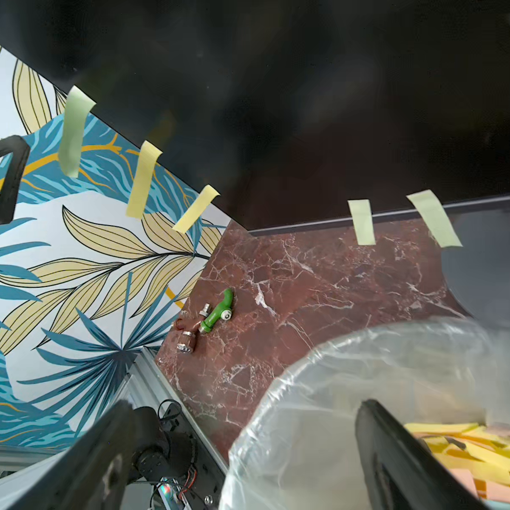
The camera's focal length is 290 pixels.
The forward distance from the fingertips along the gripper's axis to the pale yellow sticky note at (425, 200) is 0.187 metres.
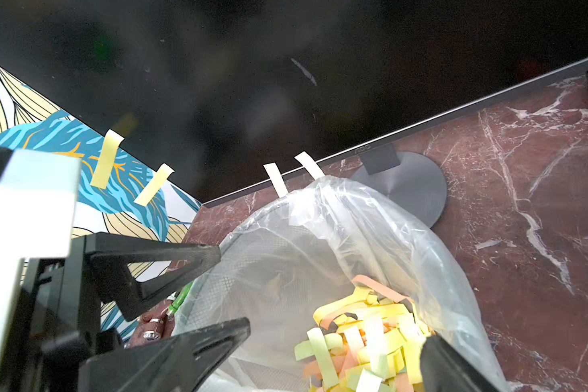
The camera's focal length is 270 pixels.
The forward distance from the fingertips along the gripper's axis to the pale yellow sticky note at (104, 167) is 0.275 metres.
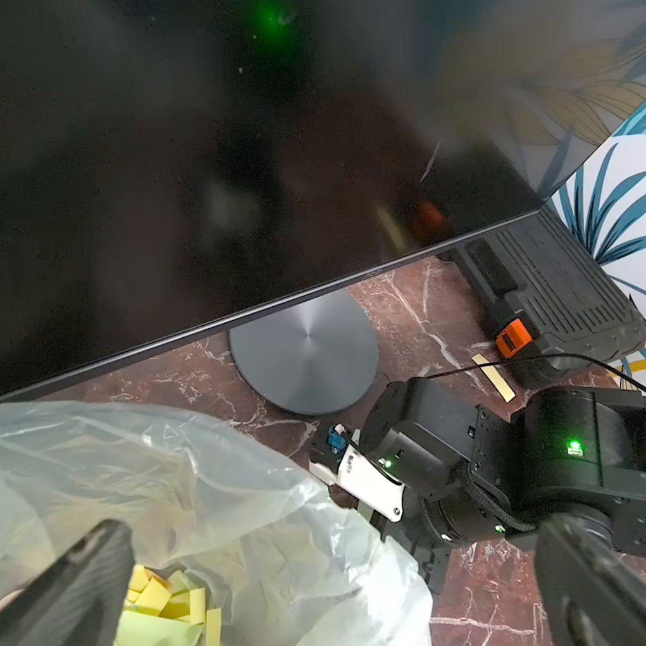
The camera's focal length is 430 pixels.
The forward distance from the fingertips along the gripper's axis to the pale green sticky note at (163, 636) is 0.101 metres.
